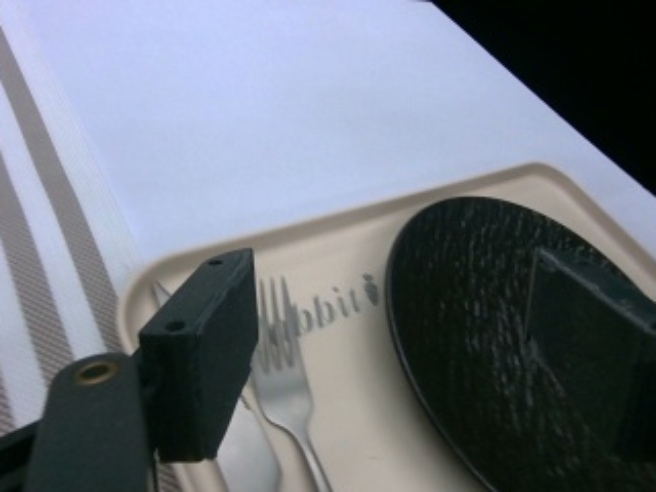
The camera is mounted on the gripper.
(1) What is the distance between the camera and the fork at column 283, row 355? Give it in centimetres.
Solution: About 20.9 centimetres from the camera.
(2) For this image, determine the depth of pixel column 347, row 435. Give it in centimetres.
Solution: Close to 19.5 centimetres.
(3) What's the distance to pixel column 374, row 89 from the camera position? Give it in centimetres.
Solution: Approximately 40.6 centimetres.
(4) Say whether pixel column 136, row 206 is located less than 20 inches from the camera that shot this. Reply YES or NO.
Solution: YES
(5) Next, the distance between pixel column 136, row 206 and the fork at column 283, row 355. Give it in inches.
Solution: roughly 4.4 inches
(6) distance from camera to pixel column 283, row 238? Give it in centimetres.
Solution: Close to 25.0 centimetres.
